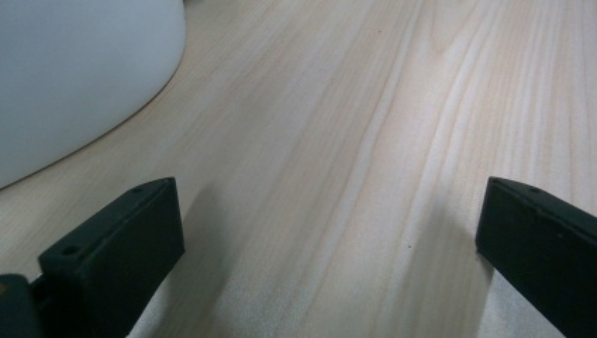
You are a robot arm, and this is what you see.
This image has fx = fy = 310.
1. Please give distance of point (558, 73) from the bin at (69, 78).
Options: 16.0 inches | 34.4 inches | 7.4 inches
7.4 inches
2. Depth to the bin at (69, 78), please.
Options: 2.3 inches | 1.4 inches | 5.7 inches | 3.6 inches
3.6 inches
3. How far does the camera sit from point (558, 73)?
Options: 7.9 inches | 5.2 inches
5.2 inches
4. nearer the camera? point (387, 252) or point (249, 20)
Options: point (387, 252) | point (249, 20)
point (387, 252)
